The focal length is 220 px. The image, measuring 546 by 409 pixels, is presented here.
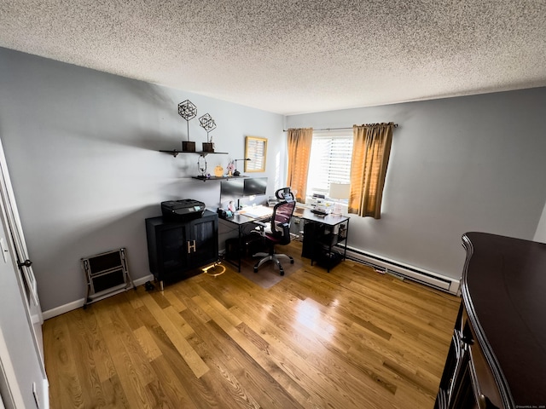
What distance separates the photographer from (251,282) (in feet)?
9.10

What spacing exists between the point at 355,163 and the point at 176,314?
2.99 meters

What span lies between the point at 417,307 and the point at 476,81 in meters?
2.32

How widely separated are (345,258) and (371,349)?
5.48 ft

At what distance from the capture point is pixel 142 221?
101 inches

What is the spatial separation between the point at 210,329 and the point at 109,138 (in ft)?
6.96

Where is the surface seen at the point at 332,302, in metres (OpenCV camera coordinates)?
(0.67, 1.11, 2.47)

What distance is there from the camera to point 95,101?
6.75 feet

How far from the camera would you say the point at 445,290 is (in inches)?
105

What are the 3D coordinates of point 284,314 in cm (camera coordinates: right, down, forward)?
(12, 114, 224)

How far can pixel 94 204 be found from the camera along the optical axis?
218cm

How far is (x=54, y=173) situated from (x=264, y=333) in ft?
7.80

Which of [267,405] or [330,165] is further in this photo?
[330,165]

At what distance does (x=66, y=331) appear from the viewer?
194cm

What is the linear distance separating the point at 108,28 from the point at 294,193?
3.20 meters

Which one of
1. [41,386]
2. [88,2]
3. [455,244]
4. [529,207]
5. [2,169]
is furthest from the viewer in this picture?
[455,244]

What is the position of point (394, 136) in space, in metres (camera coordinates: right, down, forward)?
(1.62, -0.90, 2.89)

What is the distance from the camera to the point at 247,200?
12.3 ft

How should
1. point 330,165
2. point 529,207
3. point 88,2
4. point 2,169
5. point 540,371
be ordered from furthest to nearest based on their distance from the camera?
point 330,165 → point 529,207 → point 2,169 → point 88,2 → point 540,371

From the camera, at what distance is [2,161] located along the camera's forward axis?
62.3 inches

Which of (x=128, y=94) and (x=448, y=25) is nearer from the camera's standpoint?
(x=448, y=25)

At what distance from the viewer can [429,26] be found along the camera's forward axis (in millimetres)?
1173

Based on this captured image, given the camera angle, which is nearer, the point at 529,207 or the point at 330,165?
the point at 529,207
